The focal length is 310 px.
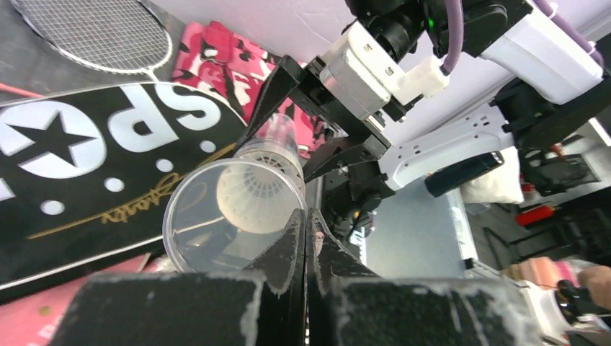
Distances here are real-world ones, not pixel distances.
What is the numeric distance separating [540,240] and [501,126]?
11.875 feet

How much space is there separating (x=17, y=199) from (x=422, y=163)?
19.80 inches

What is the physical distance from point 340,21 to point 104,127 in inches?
19.59

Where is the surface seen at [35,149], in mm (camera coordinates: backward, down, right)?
(-332, -26, -296)

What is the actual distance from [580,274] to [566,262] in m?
2.49

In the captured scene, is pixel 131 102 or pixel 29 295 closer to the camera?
pixel 29 295

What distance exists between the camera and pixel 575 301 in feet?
2.63

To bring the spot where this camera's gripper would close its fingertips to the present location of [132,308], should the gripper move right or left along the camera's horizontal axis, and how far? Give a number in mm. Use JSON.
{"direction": "left", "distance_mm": 16}

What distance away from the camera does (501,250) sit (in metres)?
3.00

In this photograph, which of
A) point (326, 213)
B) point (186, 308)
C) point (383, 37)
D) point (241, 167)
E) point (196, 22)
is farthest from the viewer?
point (196, 22)

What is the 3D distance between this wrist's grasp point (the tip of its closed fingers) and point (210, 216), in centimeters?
5.8

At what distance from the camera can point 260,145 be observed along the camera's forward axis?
0.833 ft

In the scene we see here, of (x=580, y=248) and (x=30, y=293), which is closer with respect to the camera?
(x=30, y=293)

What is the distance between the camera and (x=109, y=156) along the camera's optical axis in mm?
375

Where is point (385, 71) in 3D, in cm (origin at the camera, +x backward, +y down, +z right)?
(-19.2, -6.4, 4.6)

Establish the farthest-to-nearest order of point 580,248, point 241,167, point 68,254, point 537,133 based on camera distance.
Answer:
1. point 580,248
2. point 537,133
3. point 68,254
4. point 241,167

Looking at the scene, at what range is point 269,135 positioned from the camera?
0.29 meters

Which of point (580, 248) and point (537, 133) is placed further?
point (580, 248)

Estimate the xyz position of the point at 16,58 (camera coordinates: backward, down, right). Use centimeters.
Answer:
(-40.4, -15.2, -38.3)

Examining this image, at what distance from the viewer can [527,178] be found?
3.35 meters

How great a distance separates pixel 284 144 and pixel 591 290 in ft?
2.82

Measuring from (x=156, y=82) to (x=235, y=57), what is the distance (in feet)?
0.67

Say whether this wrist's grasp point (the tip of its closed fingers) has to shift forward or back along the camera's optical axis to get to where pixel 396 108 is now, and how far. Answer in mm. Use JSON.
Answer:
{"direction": "forward", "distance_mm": 48}

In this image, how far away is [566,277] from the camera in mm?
2487

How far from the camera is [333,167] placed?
0.971ft

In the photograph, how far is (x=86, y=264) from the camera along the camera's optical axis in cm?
30.1

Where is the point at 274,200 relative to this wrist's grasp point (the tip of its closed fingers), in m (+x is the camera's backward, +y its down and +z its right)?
(-0.029, -0.004, -0.019)
